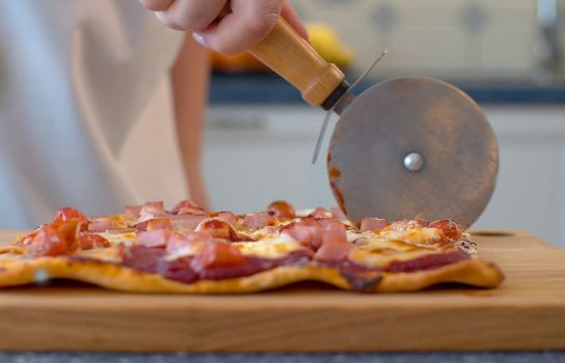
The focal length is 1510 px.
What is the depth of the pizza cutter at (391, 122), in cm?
67.8
